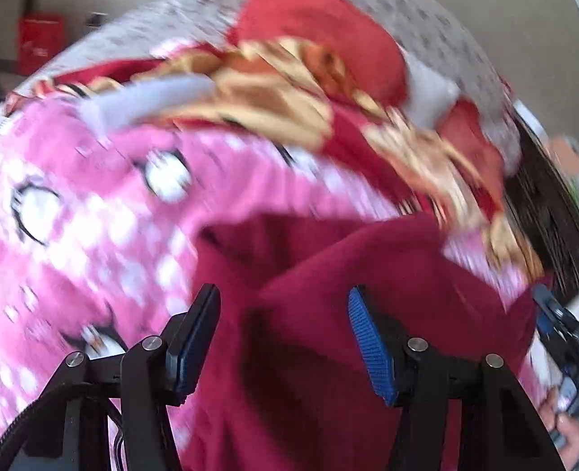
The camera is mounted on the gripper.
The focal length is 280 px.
<question>Identify the one closer to the camera: the pink penguin blanket located at x=77, y=219 or pixel x=251, y=147.</question>
<answer>pink penguin blanket located at x=77, y=219</answer>
<question>Compute the norm of the vector from the crumpled gold-and-red cloth located at x=270, y=102 to pixel x=162, y=55. Measure in cm.</question>
<answer>22.2</answer>
<question>Please tell me the depth of pixel x=96, y=93 as seen from the camera. Measure in cm.</question>
<answer>20.0</answer>
<question>What is the depth value of the crumpled gold-and-red cloth located at x=270, y=102? Measure in cm.</question>
<answer>24.9</answer>
<question>Work out how far pixel x=171, y=72 is from the pink penguin blanket located at x=77, y=219. Measure in cm.</question>
<answer>20.6</answer>
<question>Tell me if pixel x=162, y=55 is farther away than pixel x=80, y=220. True or false?</question>
<answer>True.</answer>
